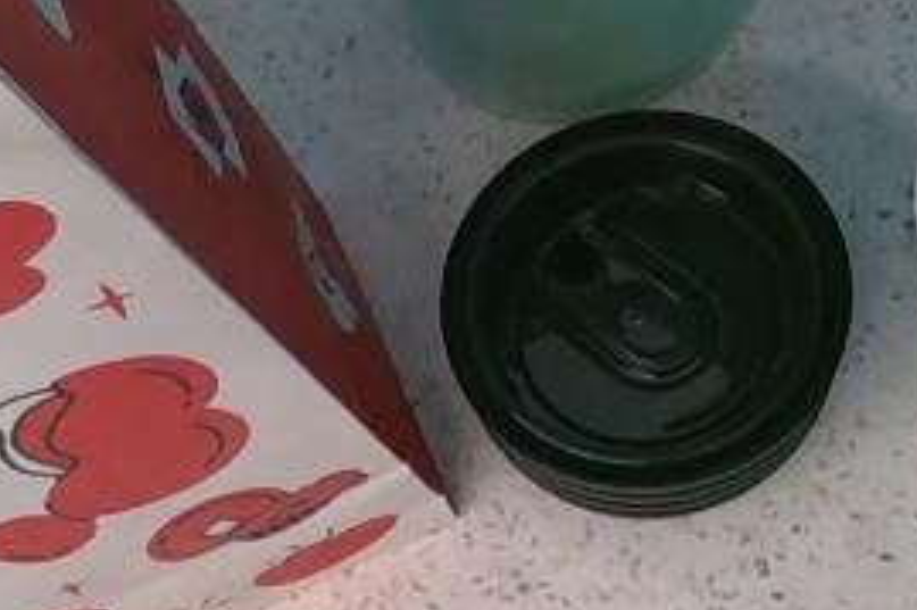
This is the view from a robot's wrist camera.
1. To tow the black lid toward the nearer side edge of the picture, do you pull it right?
(A) no
(B) yes
B
2. Would pulling the black lid to the right bring it closer to the centre of the photo?
(A) yes
(B) no
B
